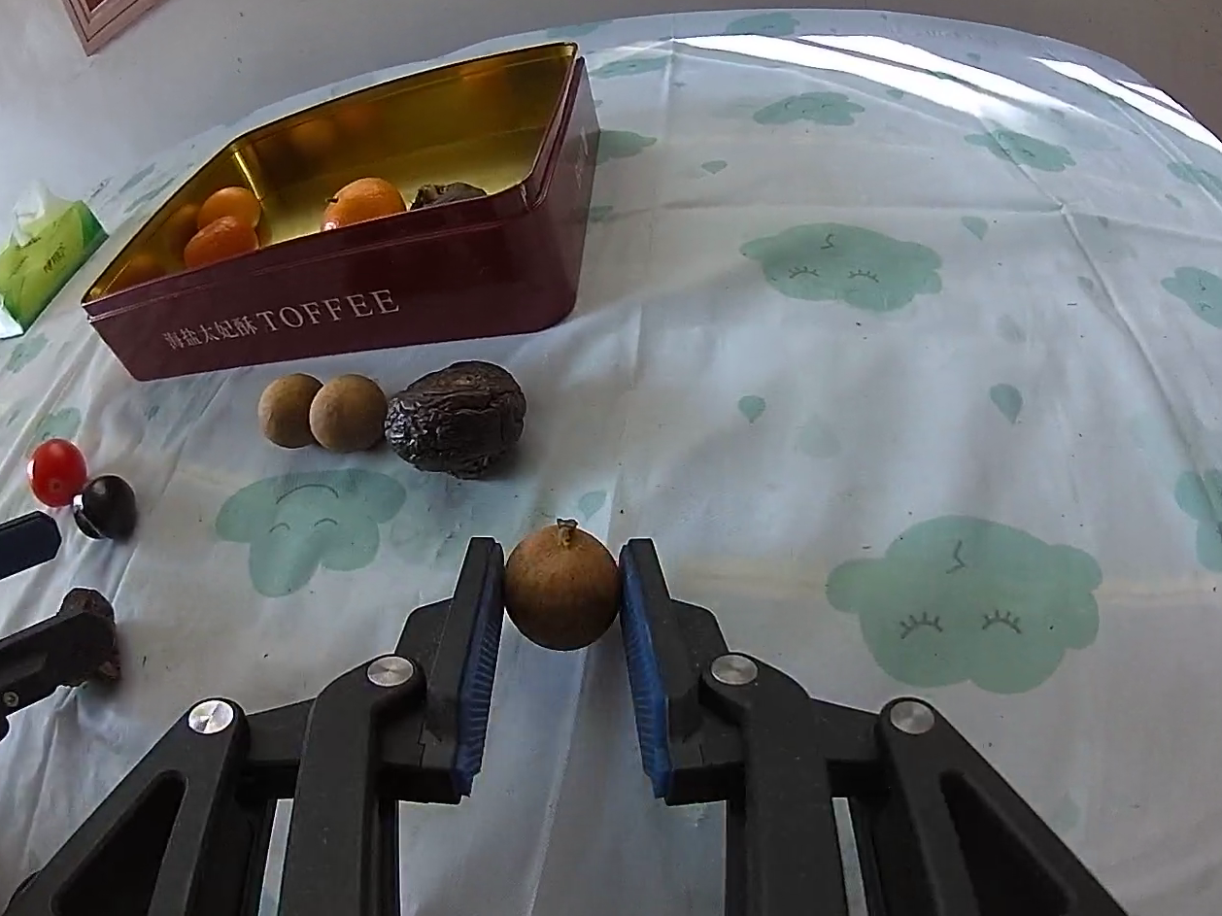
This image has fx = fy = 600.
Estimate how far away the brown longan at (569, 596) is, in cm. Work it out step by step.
Actual span: about 2.4 cm
Endpoints: (517, 544), (605, 632)
Apparent span = sqrt((605 - 517)^2 + (632 - 544)^2) = 124 px
Depth = focal length * actual span / apparent span = 600 * 2.4 / 124 = 11.6 cm
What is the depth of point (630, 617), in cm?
9.6
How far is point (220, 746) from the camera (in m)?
0.057
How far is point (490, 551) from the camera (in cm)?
11.2
